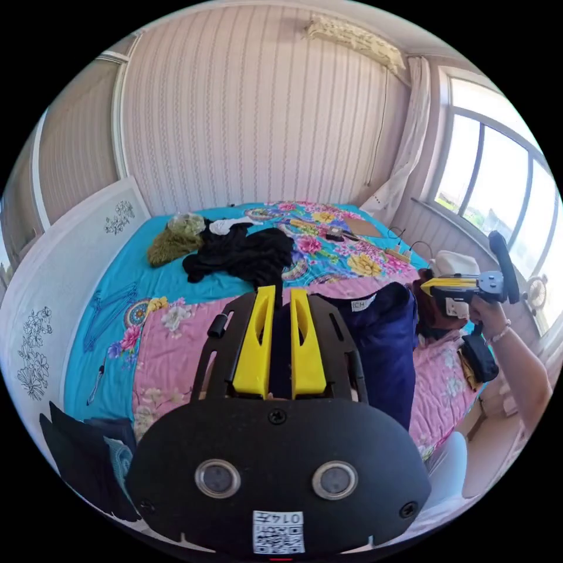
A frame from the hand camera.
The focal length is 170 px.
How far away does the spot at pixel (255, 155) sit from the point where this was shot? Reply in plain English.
It's 129.3 centimetres away.
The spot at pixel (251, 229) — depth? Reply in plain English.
Around 117.3 centimetres.
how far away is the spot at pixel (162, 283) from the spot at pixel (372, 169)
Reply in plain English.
Around 244.7 centimetres, point to point.
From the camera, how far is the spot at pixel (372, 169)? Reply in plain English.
About 158.1 centimetres from the camera.
